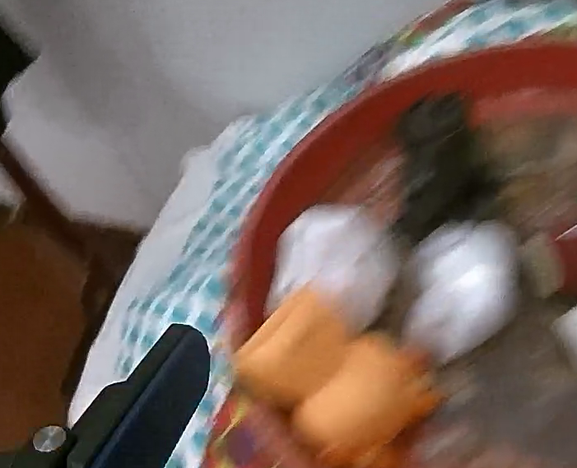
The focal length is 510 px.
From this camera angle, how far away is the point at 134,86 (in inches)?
33.91

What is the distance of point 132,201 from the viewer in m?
1.232

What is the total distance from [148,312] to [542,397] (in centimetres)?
39.4

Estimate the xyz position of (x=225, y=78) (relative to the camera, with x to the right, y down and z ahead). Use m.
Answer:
(-0.101, -0.227, 0.732)

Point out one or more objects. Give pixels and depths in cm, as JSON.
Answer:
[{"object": "orange toy", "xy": [333, 382], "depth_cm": 19.1}]

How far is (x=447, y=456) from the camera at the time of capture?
195 mm

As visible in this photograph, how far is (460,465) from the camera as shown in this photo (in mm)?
190

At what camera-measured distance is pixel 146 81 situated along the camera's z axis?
2.726 feet

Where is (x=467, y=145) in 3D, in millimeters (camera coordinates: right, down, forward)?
(113, -56, 305)

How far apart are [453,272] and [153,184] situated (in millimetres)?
979

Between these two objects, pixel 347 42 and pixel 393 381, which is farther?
pixel 347 42

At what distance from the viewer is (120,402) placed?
8.6cm

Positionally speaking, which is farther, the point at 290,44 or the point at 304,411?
the point at 290,44

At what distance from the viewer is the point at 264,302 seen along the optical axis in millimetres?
268

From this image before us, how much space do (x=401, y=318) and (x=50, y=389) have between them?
51.01 inches

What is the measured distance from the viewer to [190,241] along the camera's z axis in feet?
2.023

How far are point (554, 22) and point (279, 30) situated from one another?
1.203ft

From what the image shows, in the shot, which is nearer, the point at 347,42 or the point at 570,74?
the point at 570,74
